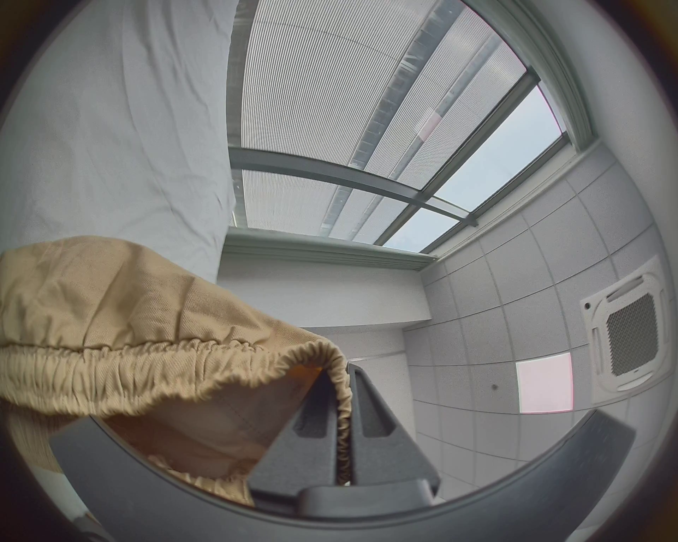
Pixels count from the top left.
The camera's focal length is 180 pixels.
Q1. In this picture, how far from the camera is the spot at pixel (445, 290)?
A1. 237 centimetres.

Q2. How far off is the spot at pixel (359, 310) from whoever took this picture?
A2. 221 centimetres.

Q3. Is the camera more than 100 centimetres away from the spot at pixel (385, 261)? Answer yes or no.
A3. Yes.

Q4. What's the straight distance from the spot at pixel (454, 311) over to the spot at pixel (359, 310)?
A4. 131 centimetres.

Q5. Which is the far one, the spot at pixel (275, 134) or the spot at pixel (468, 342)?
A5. The spot at pixel (468, 342).

